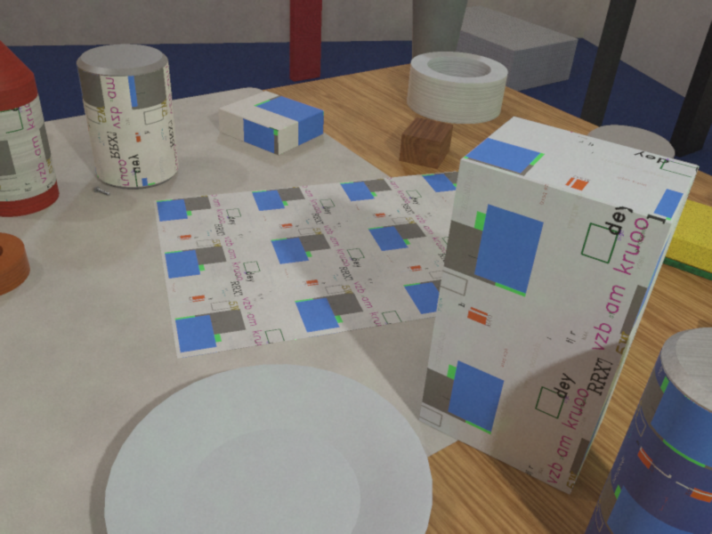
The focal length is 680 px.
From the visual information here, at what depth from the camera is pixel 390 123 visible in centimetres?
76.9

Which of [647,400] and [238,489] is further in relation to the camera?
[238,489]

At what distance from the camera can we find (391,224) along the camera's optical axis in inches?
22.93

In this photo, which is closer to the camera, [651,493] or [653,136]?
[651,493]

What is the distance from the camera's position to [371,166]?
2.209 ft

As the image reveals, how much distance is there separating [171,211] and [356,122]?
0.889 feet

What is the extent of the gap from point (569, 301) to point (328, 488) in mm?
156

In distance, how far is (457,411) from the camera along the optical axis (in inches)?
14.85

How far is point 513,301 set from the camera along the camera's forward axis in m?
0.32

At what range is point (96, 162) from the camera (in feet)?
1.97

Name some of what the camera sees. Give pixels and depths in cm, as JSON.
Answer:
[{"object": "box", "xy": [271, 122], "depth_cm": 68.2}, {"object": "block", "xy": [425, 142], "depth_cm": 66.8}]

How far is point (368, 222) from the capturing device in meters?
0.58

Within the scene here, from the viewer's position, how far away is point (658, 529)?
27.5 cm

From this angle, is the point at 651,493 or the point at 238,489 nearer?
the point at 651,493

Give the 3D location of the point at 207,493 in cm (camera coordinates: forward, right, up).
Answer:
(34.5, -7.6, -11.6)

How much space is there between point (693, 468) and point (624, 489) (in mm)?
40

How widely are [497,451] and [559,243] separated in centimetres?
13.9

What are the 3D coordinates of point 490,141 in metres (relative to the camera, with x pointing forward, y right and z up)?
(0.319, 0.064, 0.060)
